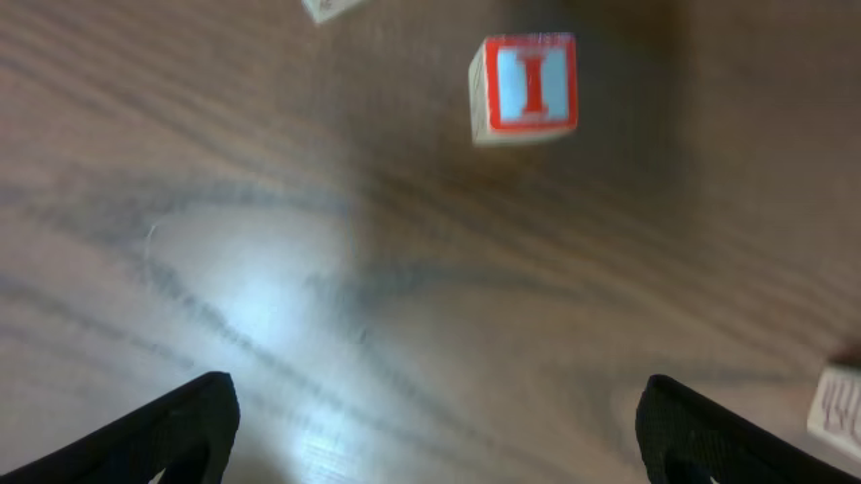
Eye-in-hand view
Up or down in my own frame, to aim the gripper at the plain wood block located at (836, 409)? Shift down.
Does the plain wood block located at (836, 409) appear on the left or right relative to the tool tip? Confirmed: right.
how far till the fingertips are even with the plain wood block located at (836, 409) Around 0.063 meters to go.
